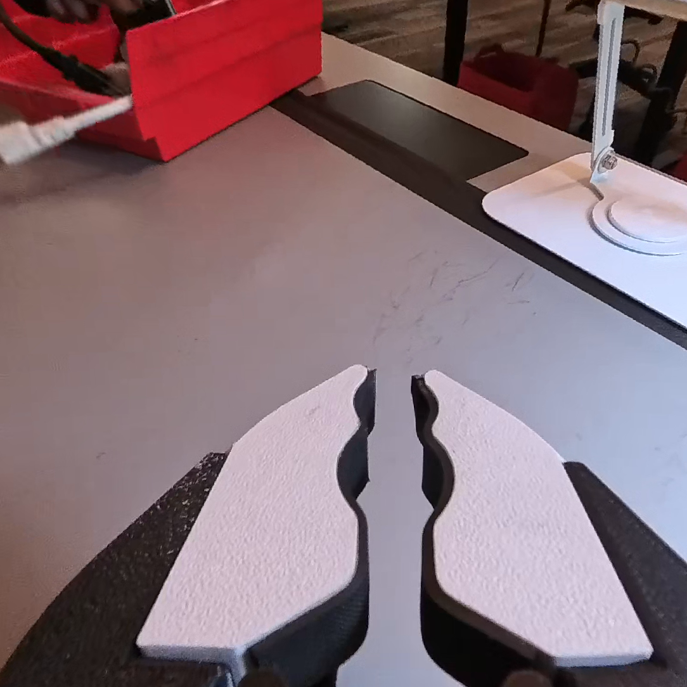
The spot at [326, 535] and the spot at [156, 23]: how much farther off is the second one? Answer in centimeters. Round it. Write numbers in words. thirty-eight centimetres
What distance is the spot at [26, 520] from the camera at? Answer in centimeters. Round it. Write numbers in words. twenty-five centimetres
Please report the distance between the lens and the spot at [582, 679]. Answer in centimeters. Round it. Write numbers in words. five centimetres
